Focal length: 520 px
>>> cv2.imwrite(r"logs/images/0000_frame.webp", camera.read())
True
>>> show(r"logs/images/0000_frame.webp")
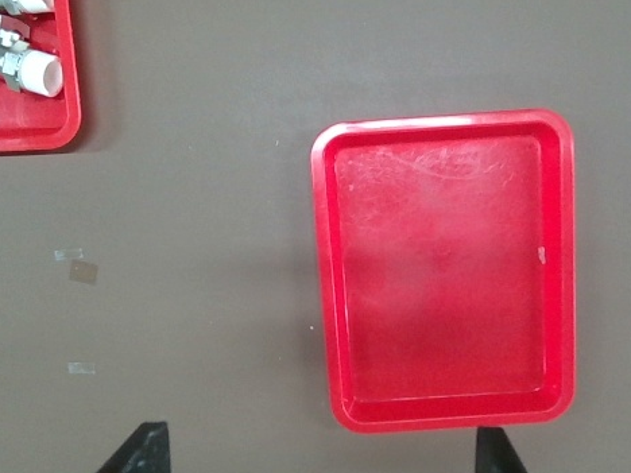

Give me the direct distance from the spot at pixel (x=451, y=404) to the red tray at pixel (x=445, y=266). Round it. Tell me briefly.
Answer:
I'd say 16 centimetres.
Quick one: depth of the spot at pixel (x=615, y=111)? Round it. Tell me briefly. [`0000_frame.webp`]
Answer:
52 centimetres.
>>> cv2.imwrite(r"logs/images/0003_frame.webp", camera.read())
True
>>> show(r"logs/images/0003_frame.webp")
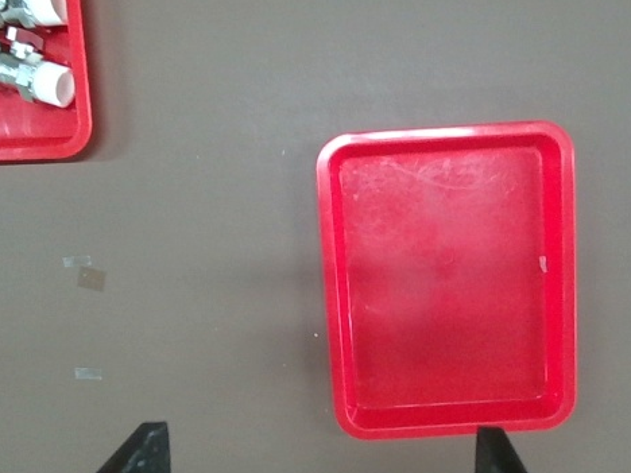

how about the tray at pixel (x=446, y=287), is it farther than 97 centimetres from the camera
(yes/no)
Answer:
no
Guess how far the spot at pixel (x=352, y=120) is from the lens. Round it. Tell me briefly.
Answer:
It's 56 centimetres away.
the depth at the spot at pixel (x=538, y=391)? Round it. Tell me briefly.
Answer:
Roughly 57 centimetres from the viewpoint.
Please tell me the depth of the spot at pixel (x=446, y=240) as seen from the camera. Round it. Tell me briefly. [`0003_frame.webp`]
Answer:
About 56 centimetres.
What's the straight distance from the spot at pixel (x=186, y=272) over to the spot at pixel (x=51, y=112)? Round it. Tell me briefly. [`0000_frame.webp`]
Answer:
I'd say 22 centimetres.
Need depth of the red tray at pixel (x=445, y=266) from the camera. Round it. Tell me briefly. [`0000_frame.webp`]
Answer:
Depth: 56 centimetres.
